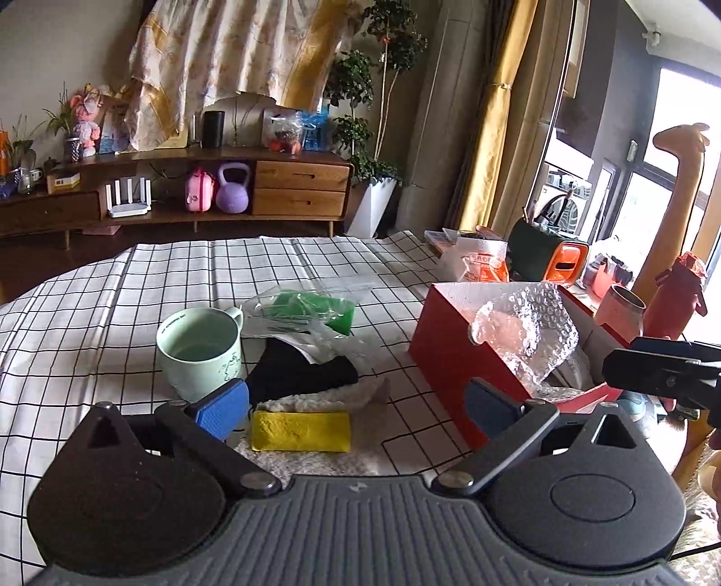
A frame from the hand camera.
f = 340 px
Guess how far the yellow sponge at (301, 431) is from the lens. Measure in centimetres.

30 centimetres.

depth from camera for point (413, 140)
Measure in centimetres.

186 centimetres.

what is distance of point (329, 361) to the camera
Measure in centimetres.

38 centimetres.

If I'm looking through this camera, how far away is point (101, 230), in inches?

59 inches.

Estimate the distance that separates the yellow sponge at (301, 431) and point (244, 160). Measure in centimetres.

162 centimetres.

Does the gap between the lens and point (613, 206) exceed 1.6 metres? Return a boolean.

True

